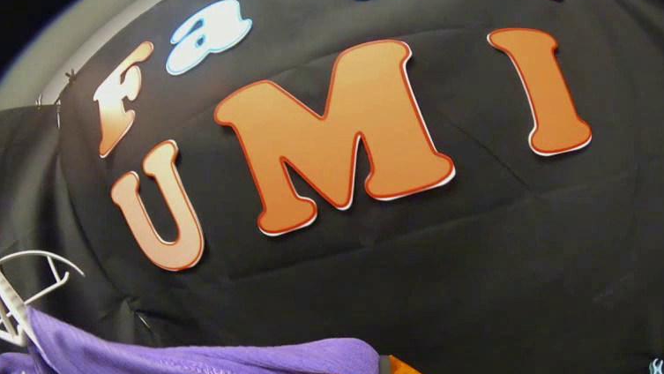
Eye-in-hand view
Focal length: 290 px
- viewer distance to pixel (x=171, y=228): 57.9 centimetres
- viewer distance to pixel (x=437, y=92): 44.4 centimetres
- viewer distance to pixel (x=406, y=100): 45.5 centimetres
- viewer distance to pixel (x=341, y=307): 53.0 centimetres
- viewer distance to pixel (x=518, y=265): 44.7 centimetres
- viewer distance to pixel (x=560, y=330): 43.8 centimetres
